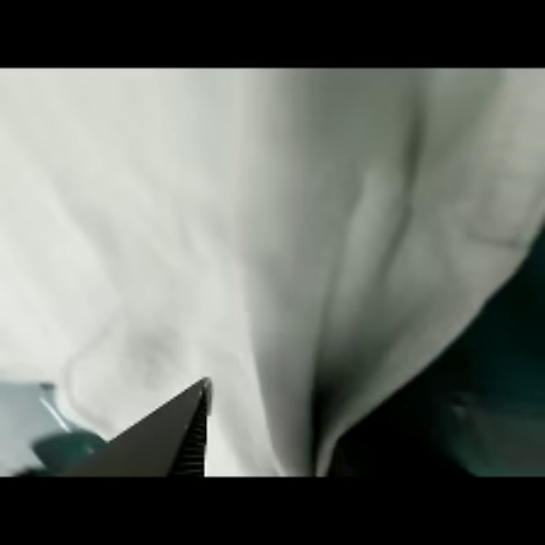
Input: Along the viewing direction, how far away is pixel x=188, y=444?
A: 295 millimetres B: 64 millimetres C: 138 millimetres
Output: C
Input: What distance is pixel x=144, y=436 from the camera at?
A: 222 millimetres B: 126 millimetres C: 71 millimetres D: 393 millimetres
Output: B
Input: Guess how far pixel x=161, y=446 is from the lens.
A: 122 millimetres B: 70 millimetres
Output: A
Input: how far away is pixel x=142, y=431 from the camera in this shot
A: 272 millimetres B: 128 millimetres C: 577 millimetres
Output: B
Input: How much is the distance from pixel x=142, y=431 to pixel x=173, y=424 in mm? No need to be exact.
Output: 8 millimetres
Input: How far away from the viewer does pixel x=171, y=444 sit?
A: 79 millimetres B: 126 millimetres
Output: B
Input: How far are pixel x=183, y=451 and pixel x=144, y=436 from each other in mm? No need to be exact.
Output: 13 millimetres
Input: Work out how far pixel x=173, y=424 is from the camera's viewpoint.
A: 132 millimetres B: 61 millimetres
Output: A
